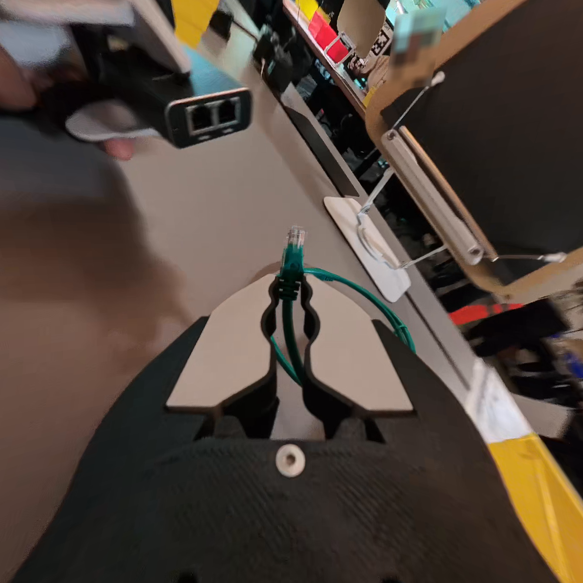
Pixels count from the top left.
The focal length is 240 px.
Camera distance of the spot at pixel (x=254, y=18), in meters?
roughly 2.162 m
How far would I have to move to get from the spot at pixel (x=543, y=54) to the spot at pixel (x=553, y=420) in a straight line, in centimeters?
roughly 255.8 cm
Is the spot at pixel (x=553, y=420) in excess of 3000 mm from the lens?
no
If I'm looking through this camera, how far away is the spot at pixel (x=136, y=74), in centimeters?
roughly 11.8 cm
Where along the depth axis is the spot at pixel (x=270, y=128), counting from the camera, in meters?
roughly 0.449 m
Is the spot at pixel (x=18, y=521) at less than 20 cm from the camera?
yes
